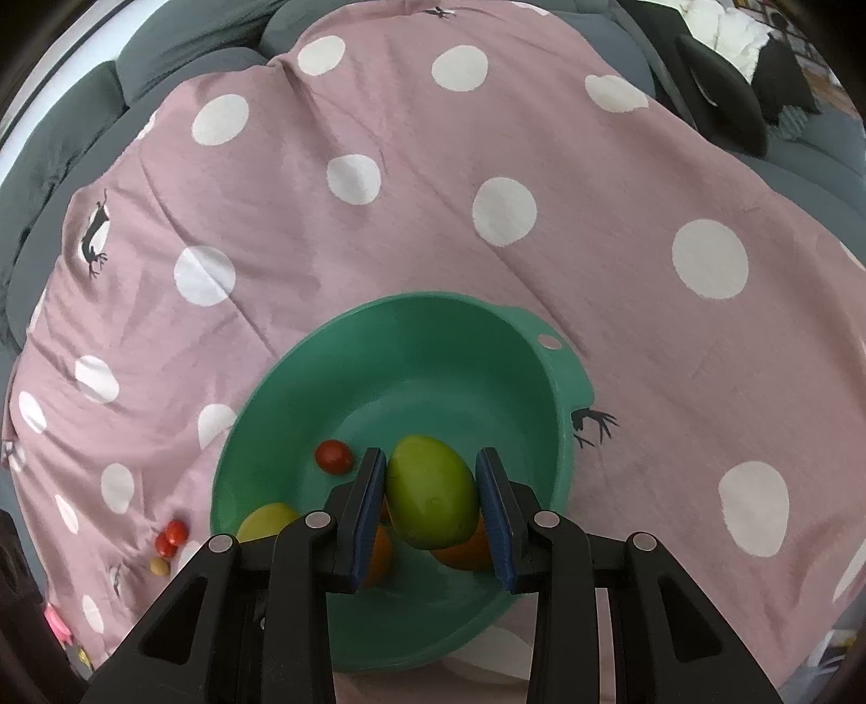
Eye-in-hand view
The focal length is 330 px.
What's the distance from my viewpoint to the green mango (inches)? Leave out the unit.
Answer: 4.1
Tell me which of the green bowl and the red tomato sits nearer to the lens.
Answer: green bowl
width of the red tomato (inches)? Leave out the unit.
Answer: 1.1
